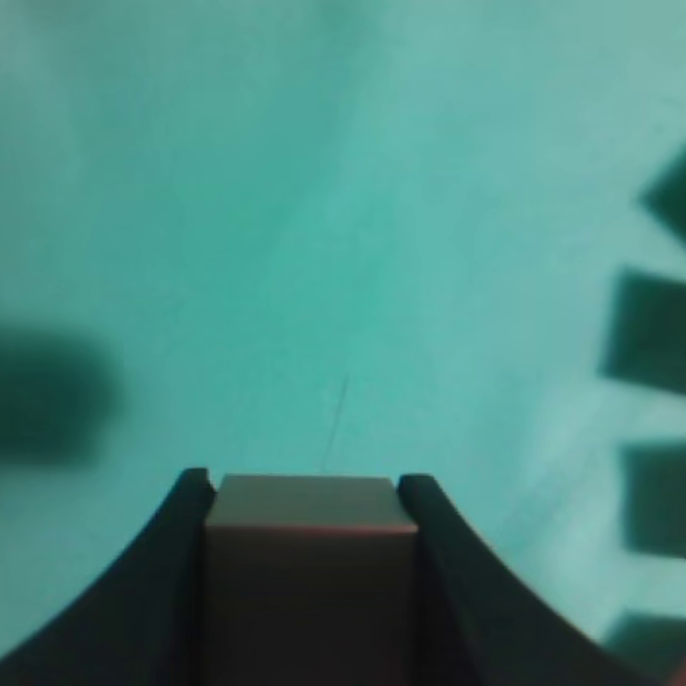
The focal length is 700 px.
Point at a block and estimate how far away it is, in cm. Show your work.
Pixel: (309, 553)
Edge pixels: (205, 580), (412, 584)
Apparent span = √((412 − 205)² + (584 − 580)²) = 207 px
True span ≈ 2.7 cm
Distance from the camera = focal length × true span / apparent span = 700 × 2.7 / 207 = 9.1 cm
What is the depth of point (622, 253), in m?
0.192
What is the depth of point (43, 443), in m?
0.203
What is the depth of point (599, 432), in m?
0.195
